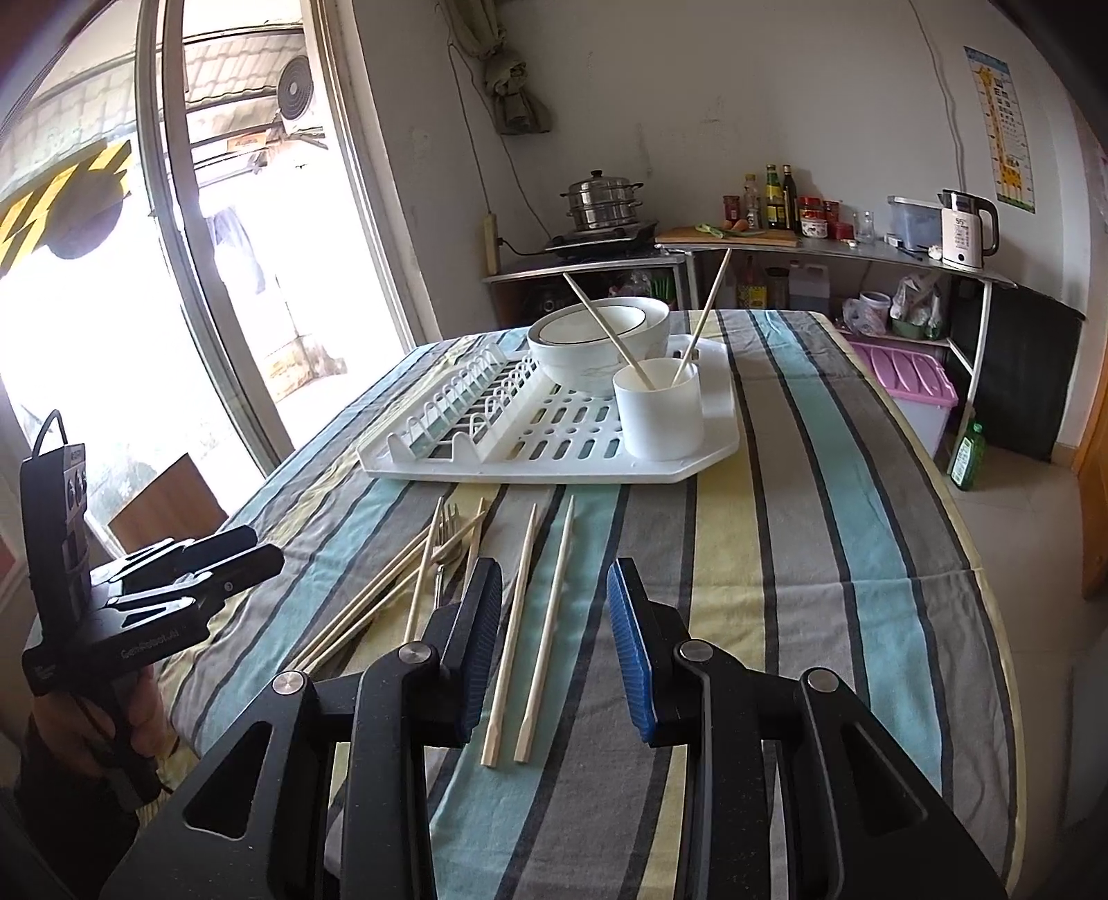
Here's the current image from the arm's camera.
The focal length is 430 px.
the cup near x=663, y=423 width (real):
0.06 meters
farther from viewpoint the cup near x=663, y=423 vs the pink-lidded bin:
the pink-lidded bin
